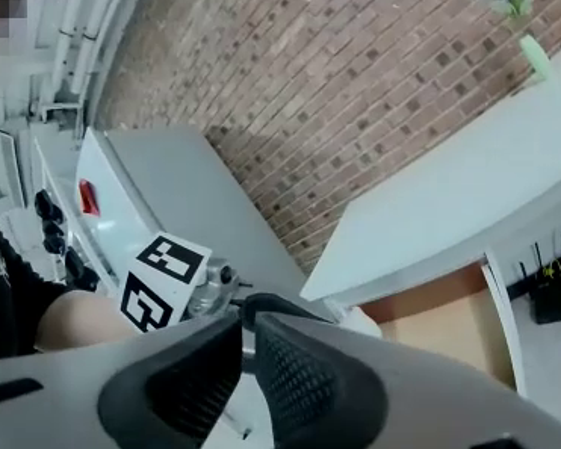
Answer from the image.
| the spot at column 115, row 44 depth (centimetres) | 112.8 |
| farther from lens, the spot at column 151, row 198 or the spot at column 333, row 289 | spot at column 151, row 198 |
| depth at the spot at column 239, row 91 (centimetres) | 98.6 |
